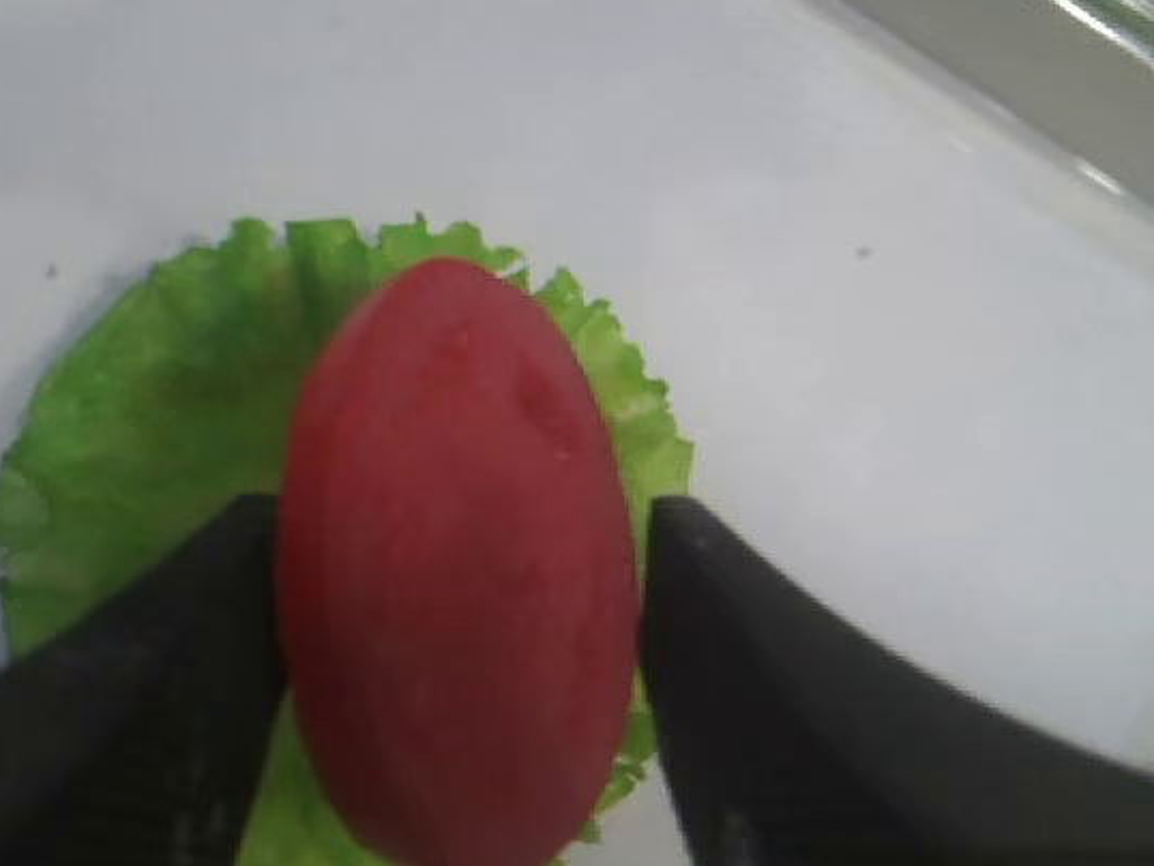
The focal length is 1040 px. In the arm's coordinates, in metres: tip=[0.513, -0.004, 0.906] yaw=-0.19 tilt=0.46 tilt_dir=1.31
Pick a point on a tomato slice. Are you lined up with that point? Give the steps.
Tomato slice: at (457, 564)
Going straight down, the gripper lands at: (469, 574)
Offset right in the image ≈ -0.001 m
Offset up in the image ≈ 0.002 m
Image right, in the arm's axes = (cos(yaw), sin(yaw)) = (cos(-0.19), sin(-0.19)) = (0.982, -0.189)
Image up, in the arm's axes = (-sin(yaw), cos(yaw)) = (0.189, 0.982)
Move = offset right × image right + offset up × image up = -0.001 × (0.982, -0.189) + 0.002 × (0.189, 0.982) = (-0.001, 0.002) m
New position = tip + move = (0.513, -0.004) + (-0.001, 0.002) = (0.512, -0.002) m
Length of the move = √((-0.001)² + 0.002²) = 0.002 m
Lined up (within 0.02 m)? 0.002 < 0.02, so yes
